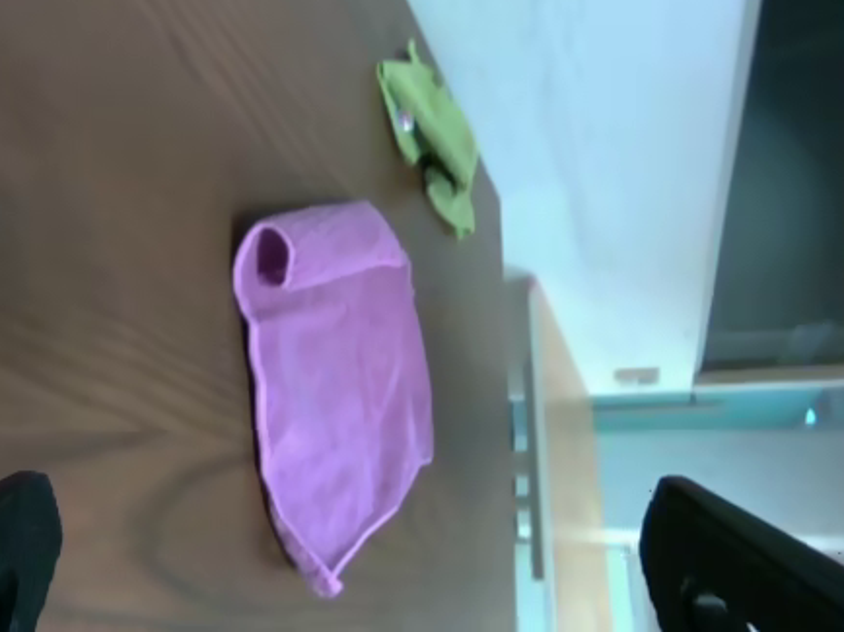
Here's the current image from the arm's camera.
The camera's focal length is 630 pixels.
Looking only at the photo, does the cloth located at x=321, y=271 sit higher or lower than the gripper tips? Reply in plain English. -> In the photo, the cloth located at x=321, y=271 appears higher than the gripper tips.
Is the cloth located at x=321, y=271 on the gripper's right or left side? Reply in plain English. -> In this image, the cloth located at x=321, y=271 sits on the gripper's left.
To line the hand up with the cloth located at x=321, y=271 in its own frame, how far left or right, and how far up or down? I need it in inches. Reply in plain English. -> To line the gripper up with the cloth located at x=321, y=271 in its own frame, it should move 0.5 in left and 3.4 in down.
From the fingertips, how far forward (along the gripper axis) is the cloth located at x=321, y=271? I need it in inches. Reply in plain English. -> In the gripper's forward direction, the gap from the tips to the cloth located at x=321, y=271 measures 10.5 in.
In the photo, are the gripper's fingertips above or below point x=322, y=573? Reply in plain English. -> In the photo, the gripper's fingertips are above point x=322, y=573.
